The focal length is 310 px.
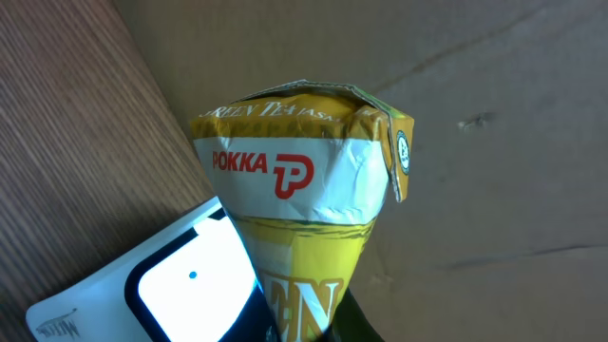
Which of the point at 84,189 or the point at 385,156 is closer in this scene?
the point at 385,156

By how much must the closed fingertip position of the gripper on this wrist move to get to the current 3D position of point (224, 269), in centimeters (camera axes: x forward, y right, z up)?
(9.6, -4.7, -2.7)

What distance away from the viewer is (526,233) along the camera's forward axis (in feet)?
0.662

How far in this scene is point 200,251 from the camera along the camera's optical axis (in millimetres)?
183

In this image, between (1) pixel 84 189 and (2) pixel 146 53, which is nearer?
(1) pixel 84 189

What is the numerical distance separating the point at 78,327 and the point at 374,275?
0.212m

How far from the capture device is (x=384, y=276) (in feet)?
0.870

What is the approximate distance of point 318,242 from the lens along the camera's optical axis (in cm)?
6.3

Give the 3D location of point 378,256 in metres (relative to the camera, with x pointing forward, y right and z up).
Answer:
(0.261, 0.066, -0.074)

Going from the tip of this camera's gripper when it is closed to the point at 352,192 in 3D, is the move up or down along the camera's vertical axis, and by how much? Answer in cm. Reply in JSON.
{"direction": "up", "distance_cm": 3.0}

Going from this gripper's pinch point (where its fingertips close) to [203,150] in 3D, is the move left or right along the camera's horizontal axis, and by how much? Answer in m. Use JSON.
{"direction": "left", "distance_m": 0.023}

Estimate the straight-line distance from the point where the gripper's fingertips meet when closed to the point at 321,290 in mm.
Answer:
33

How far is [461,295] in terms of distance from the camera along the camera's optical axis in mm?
238

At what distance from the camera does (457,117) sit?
0.198 meters

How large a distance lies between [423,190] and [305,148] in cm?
18.6

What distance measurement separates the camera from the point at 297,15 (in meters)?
0.223

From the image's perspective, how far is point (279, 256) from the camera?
2.54 inches

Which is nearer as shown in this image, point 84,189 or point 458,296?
point 84,189

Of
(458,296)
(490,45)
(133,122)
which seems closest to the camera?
(490,45)

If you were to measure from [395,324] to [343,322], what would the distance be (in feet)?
0.835

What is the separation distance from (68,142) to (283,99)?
217 millimetres

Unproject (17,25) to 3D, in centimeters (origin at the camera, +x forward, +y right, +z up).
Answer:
(21.7, -20.1, 10.2)

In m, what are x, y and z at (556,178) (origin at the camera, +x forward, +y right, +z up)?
(0.184, 0.154, -0.005)

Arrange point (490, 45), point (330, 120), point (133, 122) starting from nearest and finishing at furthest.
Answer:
point (330, 120) → point (490, 45) → point (133, 122)

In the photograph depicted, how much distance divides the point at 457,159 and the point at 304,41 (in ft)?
0.448

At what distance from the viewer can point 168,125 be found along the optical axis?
0.944 ft

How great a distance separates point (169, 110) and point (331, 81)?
0.535ft
